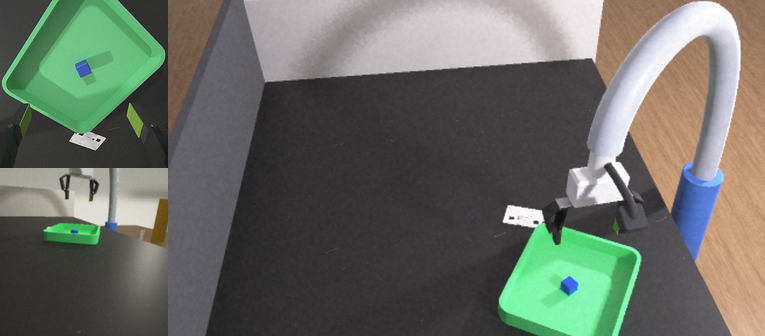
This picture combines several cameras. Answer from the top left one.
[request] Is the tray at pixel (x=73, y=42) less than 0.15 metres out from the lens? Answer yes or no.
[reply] No.
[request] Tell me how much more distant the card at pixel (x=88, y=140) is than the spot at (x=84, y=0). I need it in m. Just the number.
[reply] 0.151
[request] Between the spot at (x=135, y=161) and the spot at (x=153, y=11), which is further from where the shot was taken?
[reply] spot at (x=135, y=161)
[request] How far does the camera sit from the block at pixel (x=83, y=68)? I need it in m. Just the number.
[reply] 0.269
